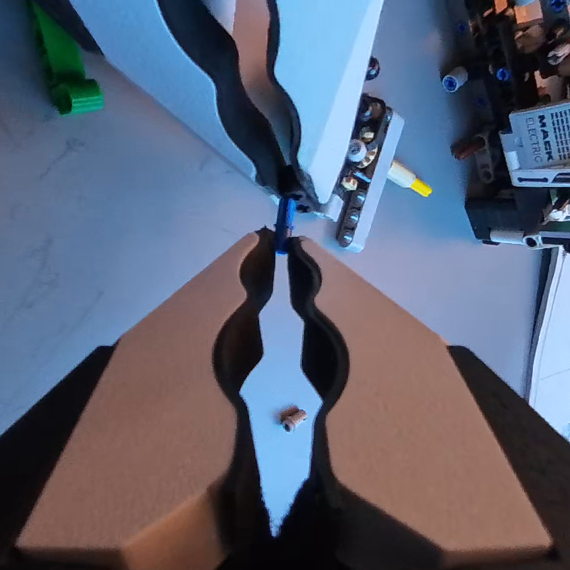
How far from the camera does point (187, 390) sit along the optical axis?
0.086m

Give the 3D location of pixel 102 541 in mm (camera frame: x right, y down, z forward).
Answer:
(-22, 31, 64)

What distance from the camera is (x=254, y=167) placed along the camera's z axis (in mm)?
140

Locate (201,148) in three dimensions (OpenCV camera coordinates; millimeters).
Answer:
(-26, -42, 173)

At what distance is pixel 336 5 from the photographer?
106 mm

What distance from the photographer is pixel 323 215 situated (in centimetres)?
19.1

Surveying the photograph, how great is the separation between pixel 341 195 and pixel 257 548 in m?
0.137

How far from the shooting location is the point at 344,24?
10.8 centimetres

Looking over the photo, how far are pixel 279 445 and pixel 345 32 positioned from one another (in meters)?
0.153

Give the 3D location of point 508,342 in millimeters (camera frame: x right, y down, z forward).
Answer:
(121, 32, 294)

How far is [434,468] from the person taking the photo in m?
0.073

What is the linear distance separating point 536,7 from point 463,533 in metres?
0.217

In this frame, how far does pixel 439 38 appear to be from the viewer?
0.226 metres

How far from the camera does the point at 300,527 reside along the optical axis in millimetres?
207

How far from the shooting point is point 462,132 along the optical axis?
244 millimetres
